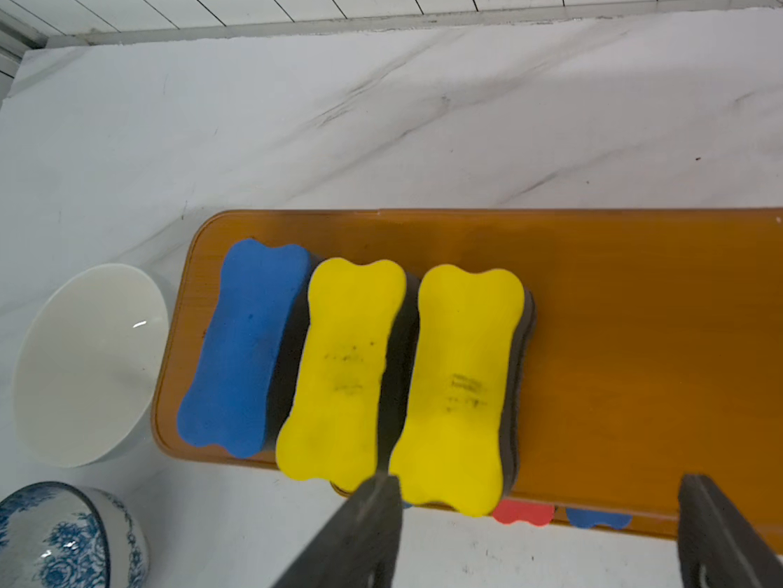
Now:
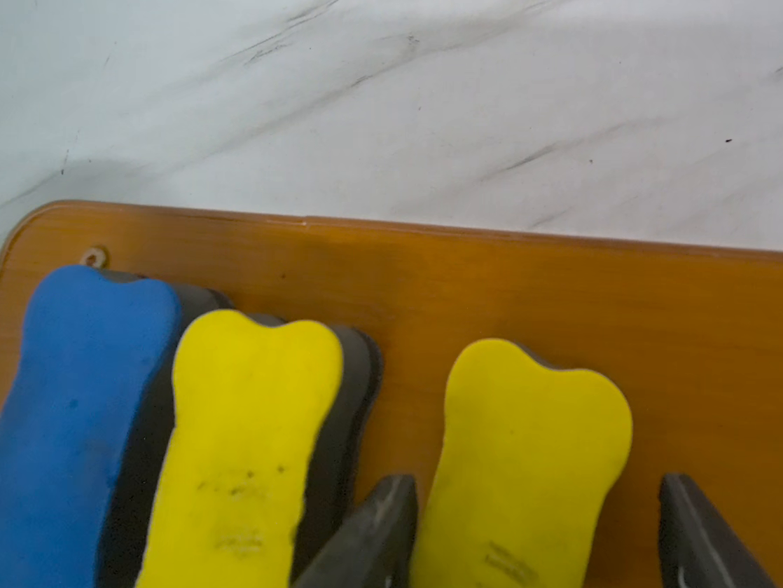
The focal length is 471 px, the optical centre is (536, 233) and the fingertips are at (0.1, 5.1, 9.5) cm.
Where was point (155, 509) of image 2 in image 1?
[300, 371]
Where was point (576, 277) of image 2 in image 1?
[551, 231]
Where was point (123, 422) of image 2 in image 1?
[279, 326]
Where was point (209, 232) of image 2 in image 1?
[319, 223]
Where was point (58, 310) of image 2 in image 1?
[240, 263]
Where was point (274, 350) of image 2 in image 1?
[366, 277]
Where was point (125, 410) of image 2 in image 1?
[280, 319]
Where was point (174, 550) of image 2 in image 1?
[312, 393]
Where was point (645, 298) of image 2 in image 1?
[594, 240]
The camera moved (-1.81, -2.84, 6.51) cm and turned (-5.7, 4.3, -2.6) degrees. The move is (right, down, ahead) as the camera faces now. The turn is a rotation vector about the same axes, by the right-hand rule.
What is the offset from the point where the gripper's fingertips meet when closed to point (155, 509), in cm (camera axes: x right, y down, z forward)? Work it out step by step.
Same point in image 1: (300, 371)
Lens distortion: small
Corrected for the turn = (300, 371) rotated by (5.7, -4.3, 2.6) degrees = (255, 314)
Disparity in y = 314 − 509 = -195 px
Pixels from centre = 314 − 233 = 81 px
Depth = (focal length × move down − pixels from centre × move ahead) ÷ disparity = (471 × (-2.84) − 81 × 6.51) ÷ (-195) = (-1337.64 − 527.31) ÷ (-195) = -1864.95 ÷ (-195) = 9.6 cm
Right of the camera ≈ -7.8 cm
Down from the camera ≈ 5.2 cm
From the fingertips = (right, down, depth) − fingertips = (-7.8, 5.2, 9.6) − (0.1, 5.1, 9.5) = (-7.9, 0.1, 0.1) cm
Is that point where the fingertips would close? no
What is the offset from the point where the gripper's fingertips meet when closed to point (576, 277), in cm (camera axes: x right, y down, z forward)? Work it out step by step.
Same point in image 1: (551, 231)
Lens distortion: small
Corrected for the turn = (551, 231) rotated by (5.7, -4.3, 2.6) degrees = (517, 184)
Disparity in y = 184 − 277 = -93 px
Pixels from centre = 184 − 233 = -49 px
Depth = (focal length × move down − pixels from centre × move ahead) ÷ disparity = (471 × (-2.84) − (-49) × 6.51) ÷ (-93) = (-1337.64 − (-318.99)) ÷ (-93) = -1018.65 ÷ (-93) = 11.0 cm
Right of the camera = (x − centre x) × depth ÷ focal length = (576 − 536) × 11.0 ÷ 471 = 0.9 cm
Down from the camera = (y − centre y) × depth ÷ focal length = (277 − 233) × 11.0 ÷ 471 = 1.0 cm
From the fingertips = (right, down, depth) − fingertips = (0.9, 1.0, 11.0) − (0.1, 5.1, 9.5) = (0.8, -4.1, 1.5) cm
Is that point where the fingertips would close? no
